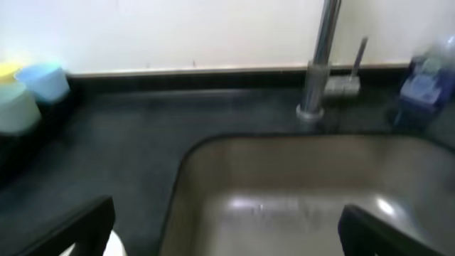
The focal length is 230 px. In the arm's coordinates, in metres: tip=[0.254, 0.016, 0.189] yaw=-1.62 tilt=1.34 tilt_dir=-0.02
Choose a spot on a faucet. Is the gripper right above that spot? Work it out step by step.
Faucet: at (310, 111)
Going straight down, the gripper lands: below the image
Gap right in the image ≈ 0.130 m
Gap up in the image ≈ 0.295 m
Image right, in the arm's axes = (cos(yaw), sin(yaw)) = (cos(-1.62), sin(-1.62)) = (-0.049, -0.999)
Image up, in the arm's axes = (-sin(yaw), cos(yaw)) = (0.999, -0.049)
Move = gap right × image right + gap up × image up = 0.130 × (-0.049, -0.999) + 0.295 × (0.999, -0.049) = (0.288, -0.144) m
Goal = tip + move = (0.254, 0.016) + (0.288, -0.144) = (0.542, -0.128) m
Length of the move = √(0.288² + (-0.144)²) = 0.322 m
Lined up (within 0.02 m)? 0.322 ≥ 0.02, so no
